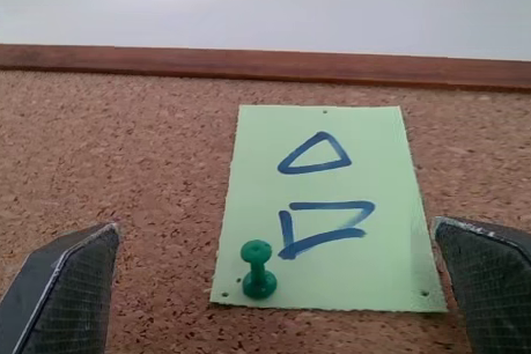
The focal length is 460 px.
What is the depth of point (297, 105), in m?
0.170
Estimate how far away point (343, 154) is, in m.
0.150
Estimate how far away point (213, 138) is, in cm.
16.1
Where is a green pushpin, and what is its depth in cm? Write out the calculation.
Location: (260, 282)
Opposite edges: (257, 239), (261, 298)
Span in the image = √((261 − 257)² + (298 − 239)²) = 59 px
Actual span ≈ 1.5 cm
Depth = focal length × actual span / span in the image = 460 × 1.5 / 59 = 11.7 cm
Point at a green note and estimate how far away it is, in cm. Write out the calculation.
Location: (324, 186)
Opposite edges: (225, 205), (422, 210)
Span in the image = √((422 − 225)² + (210 − 205)²) = 197 px
Actual span ≈ 5.7 cm
Depth = focal length × actual span / span in the image = 460 × 5.7 / 197 = 13.3 cm
